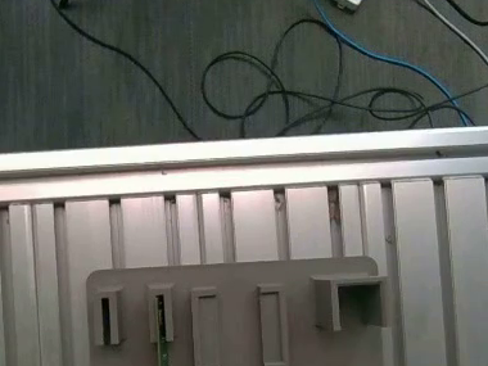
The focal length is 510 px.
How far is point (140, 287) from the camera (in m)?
0.357
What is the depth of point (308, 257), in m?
0.370
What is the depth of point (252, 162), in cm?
37.4
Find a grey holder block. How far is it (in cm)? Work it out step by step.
Pixel: (366, 294)
Edges: (314, 304), (385, 298)
Apparent size = sqrt((385 - 314)^2 + (304 - 298)^2) = 71 px
True size ≈ 4.7 cm
Distance from the camera = focal length * true size / apparent size = 510 * 4.7 / 71 = 33.8 cm
